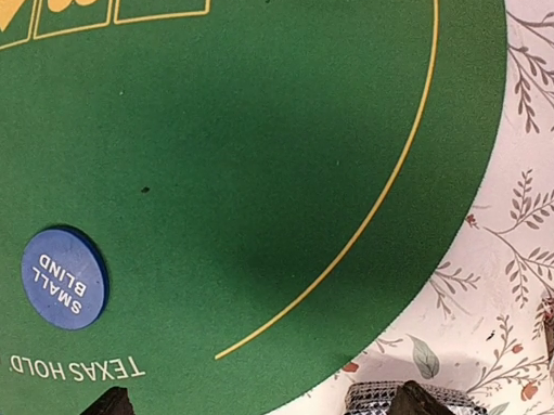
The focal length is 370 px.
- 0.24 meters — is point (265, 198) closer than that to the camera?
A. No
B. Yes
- B. Yes
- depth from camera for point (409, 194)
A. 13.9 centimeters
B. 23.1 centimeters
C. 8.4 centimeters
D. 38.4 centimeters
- A. 13.9 centimeters
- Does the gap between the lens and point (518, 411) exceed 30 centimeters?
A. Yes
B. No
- B. No
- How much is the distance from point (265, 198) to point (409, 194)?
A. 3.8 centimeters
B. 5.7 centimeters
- B. 5.7 centimeters
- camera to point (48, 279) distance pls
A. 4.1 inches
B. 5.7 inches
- B. 5.7 inches
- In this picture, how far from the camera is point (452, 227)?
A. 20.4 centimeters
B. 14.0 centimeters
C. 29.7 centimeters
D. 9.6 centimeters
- B. 14.0 centimeters
